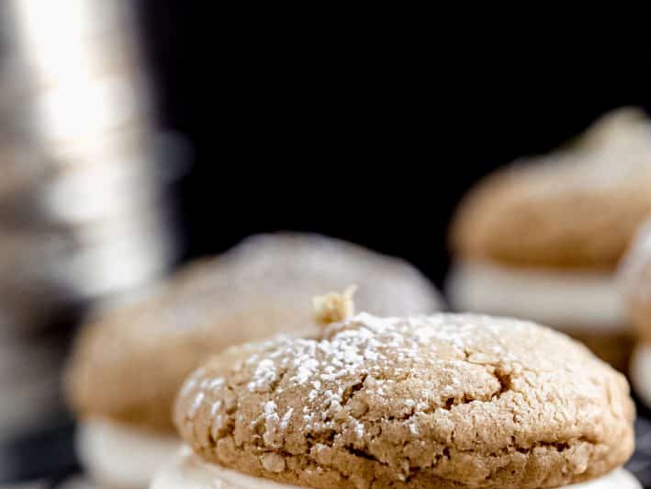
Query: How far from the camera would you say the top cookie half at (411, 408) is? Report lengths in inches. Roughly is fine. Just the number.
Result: 10
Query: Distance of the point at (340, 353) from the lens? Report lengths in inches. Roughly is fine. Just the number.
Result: 10
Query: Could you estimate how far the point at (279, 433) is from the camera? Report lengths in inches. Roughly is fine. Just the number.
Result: 10
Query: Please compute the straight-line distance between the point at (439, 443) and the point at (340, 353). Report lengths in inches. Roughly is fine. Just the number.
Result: 1
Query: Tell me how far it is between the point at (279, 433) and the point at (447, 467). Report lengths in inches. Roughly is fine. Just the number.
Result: 1
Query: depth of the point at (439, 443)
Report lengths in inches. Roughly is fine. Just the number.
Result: 9
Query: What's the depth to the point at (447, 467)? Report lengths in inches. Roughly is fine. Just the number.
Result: 10
